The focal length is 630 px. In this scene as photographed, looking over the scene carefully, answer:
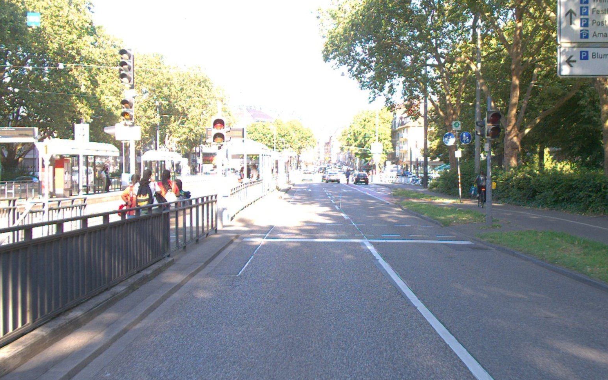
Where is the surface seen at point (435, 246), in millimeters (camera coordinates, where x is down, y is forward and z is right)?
(1222, 14223, 2970)

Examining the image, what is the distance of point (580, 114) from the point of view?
1703 inches

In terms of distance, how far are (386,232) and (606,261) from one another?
24.0ft

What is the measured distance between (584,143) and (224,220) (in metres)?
33.3

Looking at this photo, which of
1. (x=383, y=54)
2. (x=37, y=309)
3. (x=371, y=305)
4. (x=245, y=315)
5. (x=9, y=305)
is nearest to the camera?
(x=9, y=305)

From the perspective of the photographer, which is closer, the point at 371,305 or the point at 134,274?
the point at 371,305

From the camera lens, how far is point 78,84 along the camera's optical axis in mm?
56406

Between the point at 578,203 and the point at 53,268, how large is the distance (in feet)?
67.9

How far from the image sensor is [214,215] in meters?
16.0

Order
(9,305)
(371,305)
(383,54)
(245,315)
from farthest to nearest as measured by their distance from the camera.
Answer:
(383,54)
(371,305)
(245,315)
(9,305)

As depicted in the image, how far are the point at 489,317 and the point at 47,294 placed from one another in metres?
4.61

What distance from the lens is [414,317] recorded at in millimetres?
7084

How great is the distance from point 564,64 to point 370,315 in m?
9.60

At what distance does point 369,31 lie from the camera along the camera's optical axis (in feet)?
105

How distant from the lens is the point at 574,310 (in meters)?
7.41

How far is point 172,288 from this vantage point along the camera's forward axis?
858 cm

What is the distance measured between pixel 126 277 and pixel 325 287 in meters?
2.70

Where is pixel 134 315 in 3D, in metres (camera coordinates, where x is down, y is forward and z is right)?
(1.28, 6.91, -1.81)

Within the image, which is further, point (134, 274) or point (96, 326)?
point (134, 274)

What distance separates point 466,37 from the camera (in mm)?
49835

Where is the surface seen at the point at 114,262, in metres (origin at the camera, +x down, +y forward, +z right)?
(0.84, 7.86, -2.31)

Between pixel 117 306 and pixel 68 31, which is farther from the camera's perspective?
pixel 68 31

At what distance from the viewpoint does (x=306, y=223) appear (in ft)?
67.3
